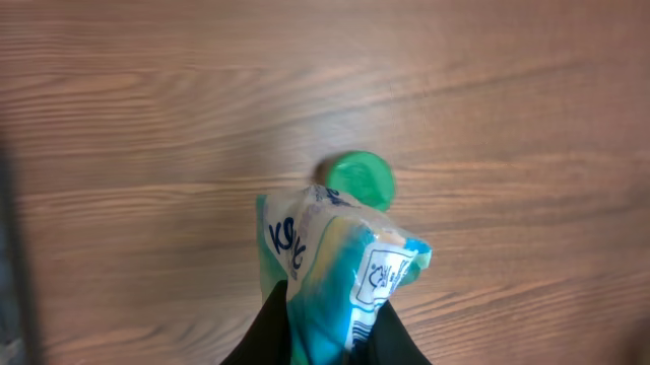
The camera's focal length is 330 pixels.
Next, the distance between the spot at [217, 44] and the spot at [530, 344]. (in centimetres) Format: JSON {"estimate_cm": 54.4}
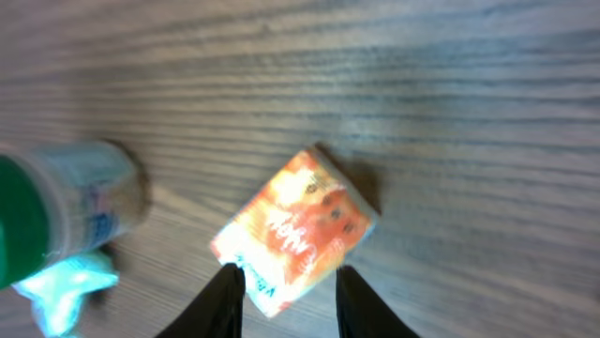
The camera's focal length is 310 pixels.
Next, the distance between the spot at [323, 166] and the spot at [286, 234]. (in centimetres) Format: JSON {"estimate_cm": 3.6}
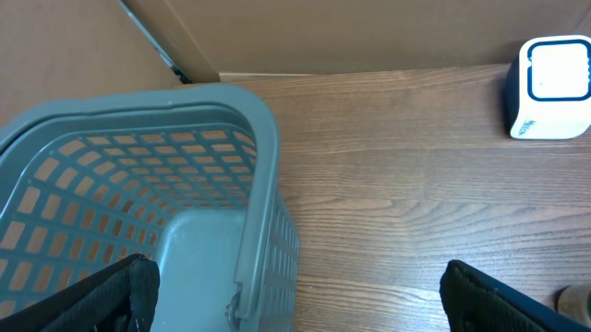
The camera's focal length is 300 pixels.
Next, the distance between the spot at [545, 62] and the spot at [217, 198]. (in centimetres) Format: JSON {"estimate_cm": 49.4}
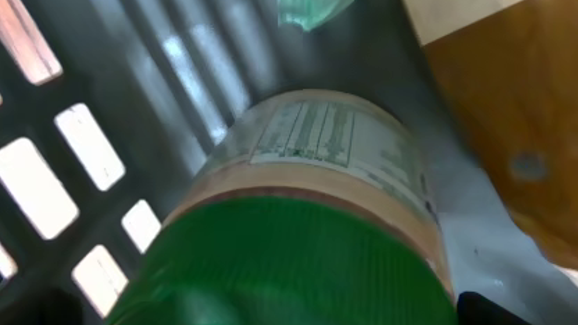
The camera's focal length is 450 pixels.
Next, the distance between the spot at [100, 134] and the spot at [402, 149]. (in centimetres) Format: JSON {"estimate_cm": 8.8}
